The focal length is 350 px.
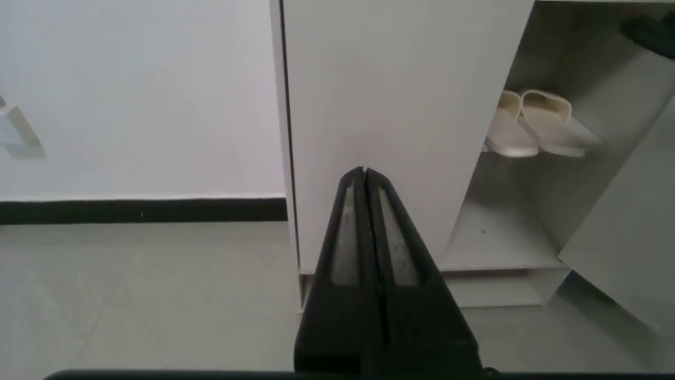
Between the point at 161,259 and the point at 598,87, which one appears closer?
the point at 598,87

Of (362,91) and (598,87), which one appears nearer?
(362,91)

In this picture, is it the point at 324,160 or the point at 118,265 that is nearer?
the point at 324,160

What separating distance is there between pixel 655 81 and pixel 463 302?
19.28 inches

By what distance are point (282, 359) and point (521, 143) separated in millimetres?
564

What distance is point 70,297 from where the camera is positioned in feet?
2.42

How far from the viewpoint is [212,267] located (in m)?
0.80

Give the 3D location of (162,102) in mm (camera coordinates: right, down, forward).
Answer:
(-347, -182, 696)

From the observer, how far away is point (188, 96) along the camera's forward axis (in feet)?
2.26

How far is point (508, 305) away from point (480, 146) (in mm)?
456

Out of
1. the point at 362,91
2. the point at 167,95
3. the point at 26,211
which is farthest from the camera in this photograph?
the point at 26,211

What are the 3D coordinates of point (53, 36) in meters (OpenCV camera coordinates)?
(-0.497, -0.276, 0.610)

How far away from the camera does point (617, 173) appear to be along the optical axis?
1.700ft

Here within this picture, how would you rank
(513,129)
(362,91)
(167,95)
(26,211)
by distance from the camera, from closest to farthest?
(362,91) → (513,129) → (167,95) → (26,211)

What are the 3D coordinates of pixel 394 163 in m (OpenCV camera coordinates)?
(0.080, -0.041, 0.468)

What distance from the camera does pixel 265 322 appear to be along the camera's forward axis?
70.5 cm

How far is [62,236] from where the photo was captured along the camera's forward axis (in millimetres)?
851

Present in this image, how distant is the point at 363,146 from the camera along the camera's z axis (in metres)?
0.45

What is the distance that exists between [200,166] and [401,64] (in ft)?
1.85

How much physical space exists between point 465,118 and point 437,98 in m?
0.05

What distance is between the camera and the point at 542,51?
0.67 metres

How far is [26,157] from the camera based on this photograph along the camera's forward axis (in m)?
0.76

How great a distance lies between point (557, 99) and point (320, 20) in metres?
0.46
